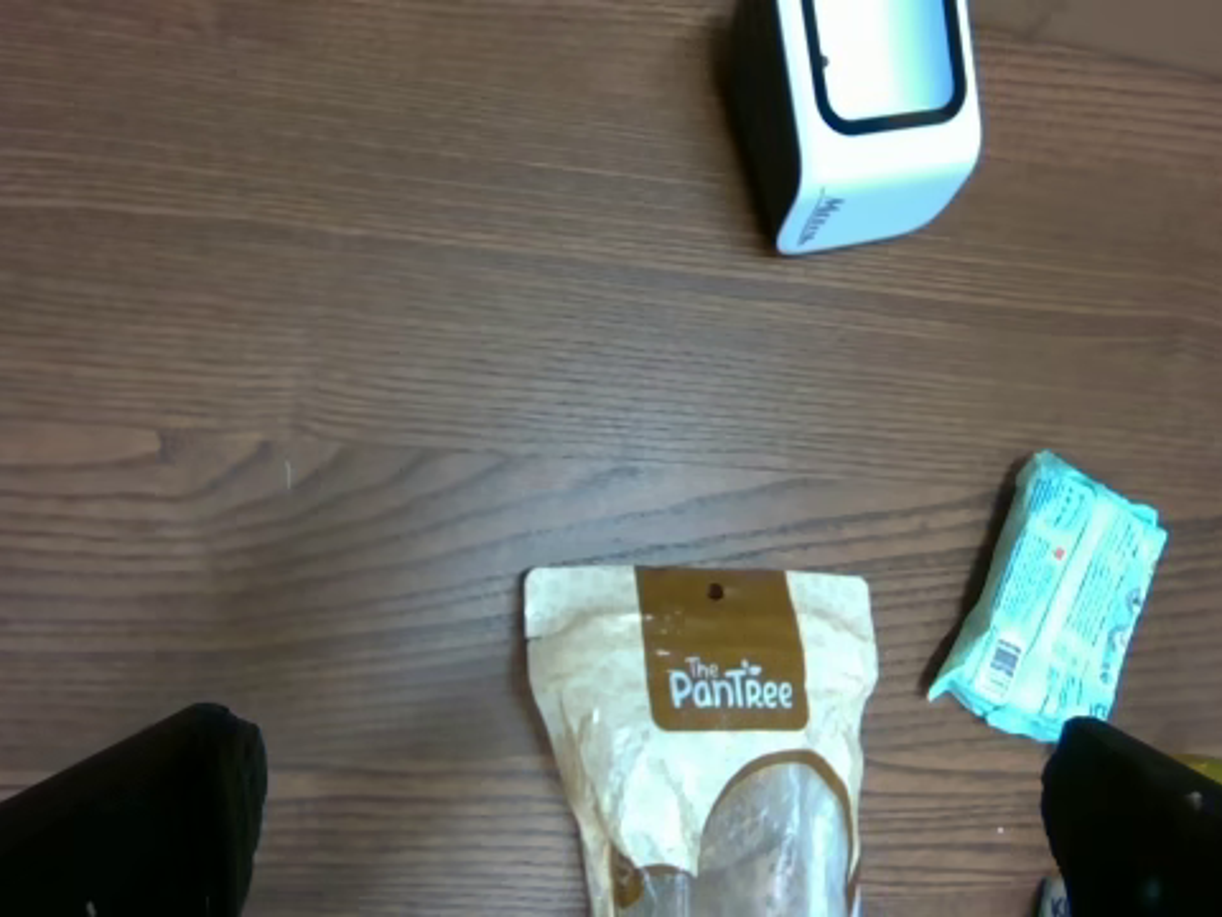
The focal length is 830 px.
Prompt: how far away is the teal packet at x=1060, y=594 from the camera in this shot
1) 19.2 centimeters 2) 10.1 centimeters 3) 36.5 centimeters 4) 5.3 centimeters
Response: 3) 36.5 centimeters

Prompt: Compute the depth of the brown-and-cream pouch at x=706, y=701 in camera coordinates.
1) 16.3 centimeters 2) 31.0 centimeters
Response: 2) 31.0 centimeters

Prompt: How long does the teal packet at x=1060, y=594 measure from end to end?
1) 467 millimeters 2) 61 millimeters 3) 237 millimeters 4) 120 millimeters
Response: 4) 120 millimeters

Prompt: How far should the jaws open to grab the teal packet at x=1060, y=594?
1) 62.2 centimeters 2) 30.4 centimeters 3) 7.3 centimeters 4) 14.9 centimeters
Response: 3) 7.3 centimeters

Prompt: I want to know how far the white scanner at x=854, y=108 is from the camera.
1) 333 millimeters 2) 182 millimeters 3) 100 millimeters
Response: 1) 333 millimeters

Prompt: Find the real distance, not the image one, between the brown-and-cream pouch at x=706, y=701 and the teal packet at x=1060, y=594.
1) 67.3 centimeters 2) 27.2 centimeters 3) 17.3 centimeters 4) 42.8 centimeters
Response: 3) 17.3 centimeters

